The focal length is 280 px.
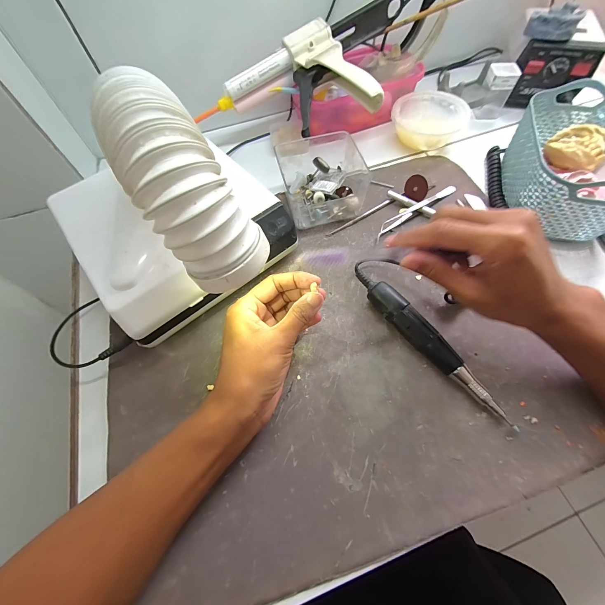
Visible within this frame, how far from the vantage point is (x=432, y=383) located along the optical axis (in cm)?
26.6

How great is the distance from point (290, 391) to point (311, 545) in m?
0.115

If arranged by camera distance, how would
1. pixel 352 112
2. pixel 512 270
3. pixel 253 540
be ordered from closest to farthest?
pixel 512 270
pixel 253 540
pixel 352 112

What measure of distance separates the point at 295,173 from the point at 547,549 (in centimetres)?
126.3

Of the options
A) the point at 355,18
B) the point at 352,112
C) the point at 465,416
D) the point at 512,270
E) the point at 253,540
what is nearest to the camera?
the point at 512,270

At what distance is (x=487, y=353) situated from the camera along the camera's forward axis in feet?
0.913

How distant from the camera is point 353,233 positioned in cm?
35.5

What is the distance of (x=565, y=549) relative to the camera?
0.823 metres

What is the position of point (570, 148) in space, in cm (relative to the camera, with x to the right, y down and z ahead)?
(31.1, -17.8, 32.9)

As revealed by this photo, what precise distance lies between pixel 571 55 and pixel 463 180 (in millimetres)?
226

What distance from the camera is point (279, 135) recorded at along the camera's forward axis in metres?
0.436

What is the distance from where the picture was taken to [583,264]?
323 mm

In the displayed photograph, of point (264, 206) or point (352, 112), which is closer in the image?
point (264, 206)

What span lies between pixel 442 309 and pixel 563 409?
0.130 metres

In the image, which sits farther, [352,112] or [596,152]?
[352,112]

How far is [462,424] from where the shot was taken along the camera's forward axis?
0.819 ft

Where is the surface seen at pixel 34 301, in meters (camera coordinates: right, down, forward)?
(-0.488, -0.001, 0.517)

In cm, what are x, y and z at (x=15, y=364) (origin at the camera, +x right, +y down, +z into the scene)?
(-47.1, 10.1, 46.5)

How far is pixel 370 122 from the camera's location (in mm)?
443

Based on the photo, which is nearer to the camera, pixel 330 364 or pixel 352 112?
pixel 330 364

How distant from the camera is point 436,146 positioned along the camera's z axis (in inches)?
16.30

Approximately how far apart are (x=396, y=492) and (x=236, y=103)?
48.4 centimetres

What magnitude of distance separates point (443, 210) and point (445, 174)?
22.1 centimetres
